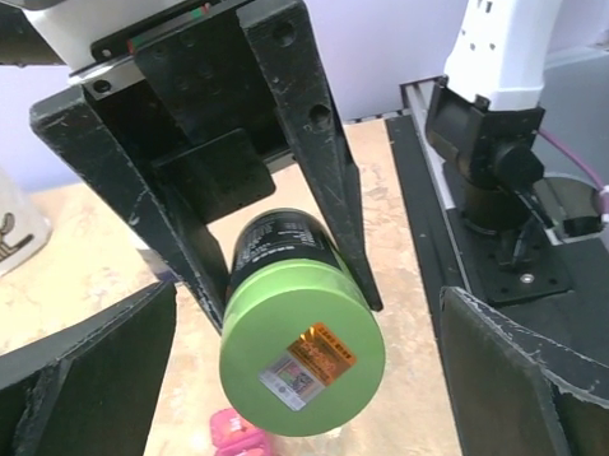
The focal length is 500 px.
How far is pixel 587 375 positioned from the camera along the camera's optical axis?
0.083 meters

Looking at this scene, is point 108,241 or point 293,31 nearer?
point 293,31

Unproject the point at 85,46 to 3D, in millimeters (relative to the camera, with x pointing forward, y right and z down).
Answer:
(173, -75, -63)

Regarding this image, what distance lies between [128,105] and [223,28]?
48 mm

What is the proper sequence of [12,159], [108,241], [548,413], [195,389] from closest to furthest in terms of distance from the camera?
1. [548,413]
2. [195,389]
3. [108,241]
4. [12,159]

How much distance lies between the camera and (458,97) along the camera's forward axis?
375 millimetres

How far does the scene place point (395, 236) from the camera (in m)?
0.506

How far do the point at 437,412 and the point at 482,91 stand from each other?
24.0cm

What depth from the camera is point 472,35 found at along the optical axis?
0.350 metres

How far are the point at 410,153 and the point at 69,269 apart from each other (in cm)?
43.0

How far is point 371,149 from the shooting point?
2.044 feet

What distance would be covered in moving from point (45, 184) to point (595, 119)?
799mm

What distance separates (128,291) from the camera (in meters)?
0.549

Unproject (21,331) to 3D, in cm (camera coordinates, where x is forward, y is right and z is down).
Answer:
(54.7, -30.2, 11.1)

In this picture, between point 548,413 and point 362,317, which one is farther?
point 362,317

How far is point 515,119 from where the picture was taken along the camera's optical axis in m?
0.361

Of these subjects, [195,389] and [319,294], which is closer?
[319,294]

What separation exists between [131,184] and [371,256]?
0.342 metres

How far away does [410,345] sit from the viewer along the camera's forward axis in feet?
1.353

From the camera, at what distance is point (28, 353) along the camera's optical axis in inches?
3.80

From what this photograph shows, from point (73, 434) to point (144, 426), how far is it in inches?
1.45

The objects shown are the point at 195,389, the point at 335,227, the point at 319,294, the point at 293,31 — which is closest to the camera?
the point at 319,294

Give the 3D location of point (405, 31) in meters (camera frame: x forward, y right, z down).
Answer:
(0.640, 0.133, -0.259)
